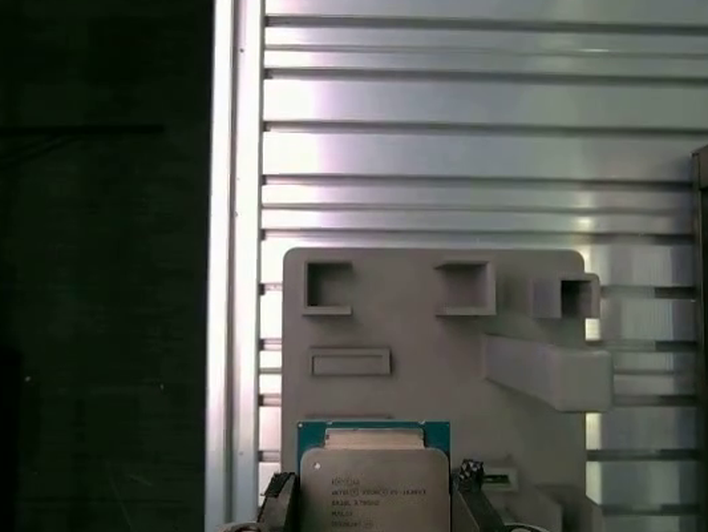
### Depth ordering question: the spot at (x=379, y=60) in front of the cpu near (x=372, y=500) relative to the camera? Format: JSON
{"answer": false}

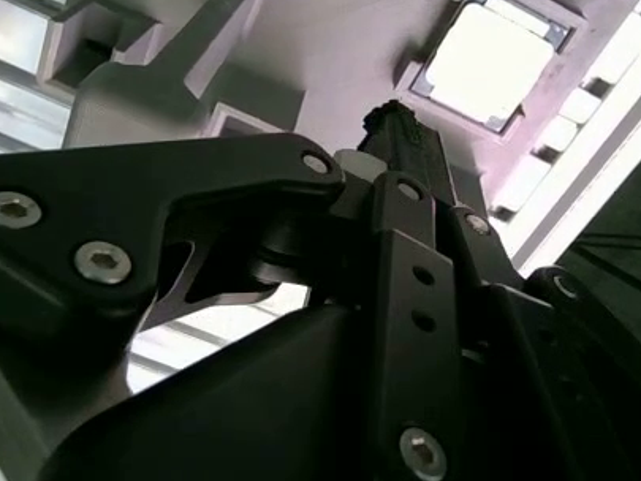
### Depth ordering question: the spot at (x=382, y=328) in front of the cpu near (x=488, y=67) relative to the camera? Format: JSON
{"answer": true}

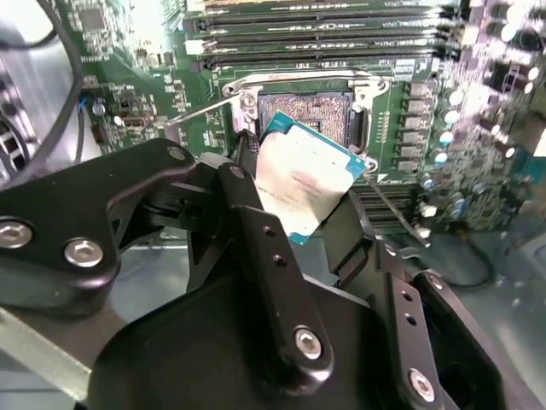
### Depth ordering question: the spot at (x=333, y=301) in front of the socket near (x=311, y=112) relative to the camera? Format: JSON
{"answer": true}

